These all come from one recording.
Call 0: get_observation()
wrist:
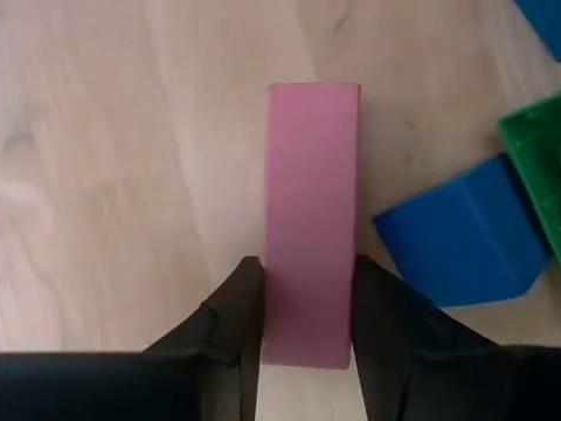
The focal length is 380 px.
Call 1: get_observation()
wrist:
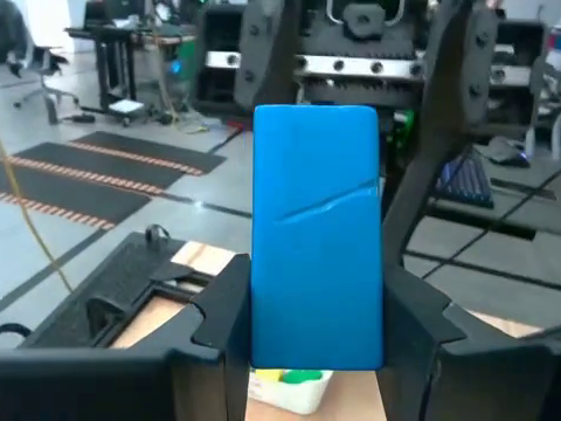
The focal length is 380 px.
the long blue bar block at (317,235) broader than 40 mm No
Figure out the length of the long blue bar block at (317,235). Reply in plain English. Approximately 61 mm.
